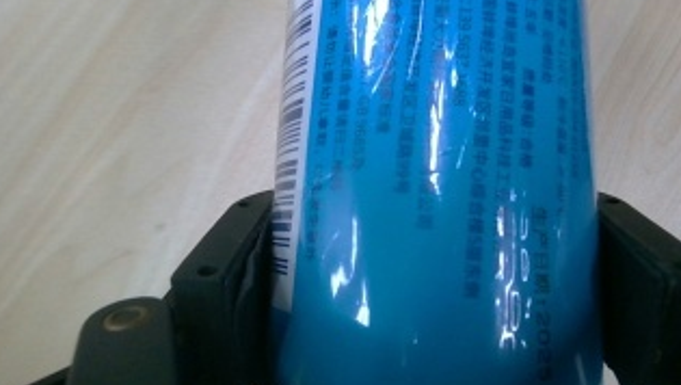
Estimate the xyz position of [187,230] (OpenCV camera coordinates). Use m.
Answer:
(-0.058, 0.014, 0.184)

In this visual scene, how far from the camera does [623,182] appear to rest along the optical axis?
18.7 centimetres

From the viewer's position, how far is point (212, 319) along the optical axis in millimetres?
72

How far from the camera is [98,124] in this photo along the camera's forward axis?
18.7 cm

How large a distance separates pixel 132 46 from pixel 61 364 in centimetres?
12.3

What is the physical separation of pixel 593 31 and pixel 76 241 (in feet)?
0.740

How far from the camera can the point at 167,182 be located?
18.5cm

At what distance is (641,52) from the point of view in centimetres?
19.1

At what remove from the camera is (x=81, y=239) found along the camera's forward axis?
0.602 feet

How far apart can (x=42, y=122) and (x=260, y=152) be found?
8.3cm

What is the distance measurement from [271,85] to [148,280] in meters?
0.088

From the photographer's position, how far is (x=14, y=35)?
189 mm

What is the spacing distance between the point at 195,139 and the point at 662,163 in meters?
0.193

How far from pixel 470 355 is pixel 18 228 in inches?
7.28

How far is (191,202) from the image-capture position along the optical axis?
18.5 centimetres

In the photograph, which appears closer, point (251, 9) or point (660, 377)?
point (660, 377)

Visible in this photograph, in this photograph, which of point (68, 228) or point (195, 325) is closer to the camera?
point (195, 325)

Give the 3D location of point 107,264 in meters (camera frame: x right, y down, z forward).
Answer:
(-0.087, 0.027, 0.183)

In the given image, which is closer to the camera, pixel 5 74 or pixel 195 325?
pixel 195 325

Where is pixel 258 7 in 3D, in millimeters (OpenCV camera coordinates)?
(-33, -75, 191)

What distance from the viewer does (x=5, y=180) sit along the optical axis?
0.606 ft
